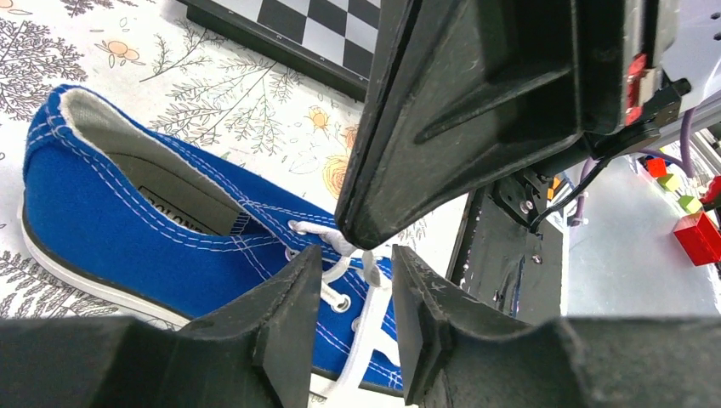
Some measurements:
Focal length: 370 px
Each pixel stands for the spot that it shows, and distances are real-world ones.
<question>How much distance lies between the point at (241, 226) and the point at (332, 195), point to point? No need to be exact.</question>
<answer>10 centimeters</answer>
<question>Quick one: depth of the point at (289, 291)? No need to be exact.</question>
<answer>9 centimeters</answer>
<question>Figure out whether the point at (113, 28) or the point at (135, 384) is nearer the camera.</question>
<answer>the point at (135, 384)</answer>
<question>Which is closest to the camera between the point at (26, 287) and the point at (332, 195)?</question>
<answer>the point at (26, 287)</answer>
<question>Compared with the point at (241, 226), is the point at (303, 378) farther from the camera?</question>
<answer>no</answer>
